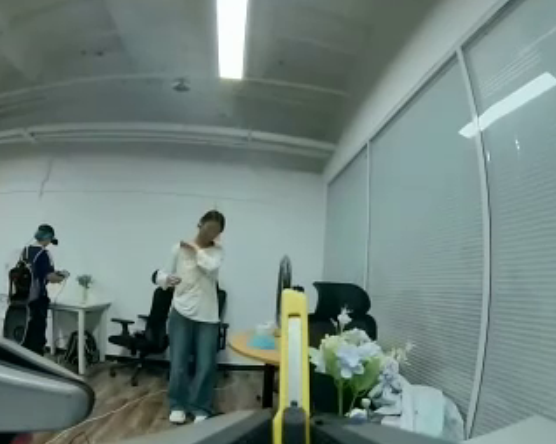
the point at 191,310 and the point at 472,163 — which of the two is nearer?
the point at 472,163

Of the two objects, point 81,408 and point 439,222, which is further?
point 439,222

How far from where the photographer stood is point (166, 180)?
3350 mm

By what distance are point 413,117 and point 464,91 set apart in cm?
47.3

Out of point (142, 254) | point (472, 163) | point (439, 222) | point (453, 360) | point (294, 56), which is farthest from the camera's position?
point (142, 254)

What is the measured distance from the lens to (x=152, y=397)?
6.429 ft

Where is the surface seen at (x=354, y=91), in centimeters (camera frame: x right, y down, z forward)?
(80.7, -144.8, 277.7)

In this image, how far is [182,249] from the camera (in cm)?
195.0

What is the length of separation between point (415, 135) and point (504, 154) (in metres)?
0.756

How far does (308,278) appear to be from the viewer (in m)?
3.236

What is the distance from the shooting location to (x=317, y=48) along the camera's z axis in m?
2.453

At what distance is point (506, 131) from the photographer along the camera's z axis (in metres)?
0.901

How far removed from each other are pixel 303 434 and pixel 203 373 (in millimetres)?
2023

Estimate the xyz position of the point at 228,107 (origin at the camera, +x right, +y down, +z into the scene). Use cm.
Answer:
(-62.8, -146.7, 331.7)

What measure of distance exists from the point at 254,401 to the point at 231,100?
133.08 inches

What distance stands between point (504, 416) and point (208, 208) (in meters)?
3.338

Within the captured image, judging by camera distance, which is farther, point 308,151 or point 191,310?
point 308,151

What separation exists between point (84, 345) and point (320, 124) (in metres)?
4.065

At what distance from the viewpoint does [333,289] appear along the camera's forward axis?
1167 mm

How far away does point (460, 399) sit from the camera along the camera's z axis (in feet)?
2.761

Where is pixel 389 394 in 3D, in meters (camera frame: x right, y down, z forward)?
(0.515, 0.770, 0.971)

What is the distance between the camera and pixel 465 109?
1154mm

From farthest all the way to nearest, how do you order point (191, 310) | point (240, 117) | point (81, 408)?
point (240, 117)
point (191, 310)
point (81, 408)
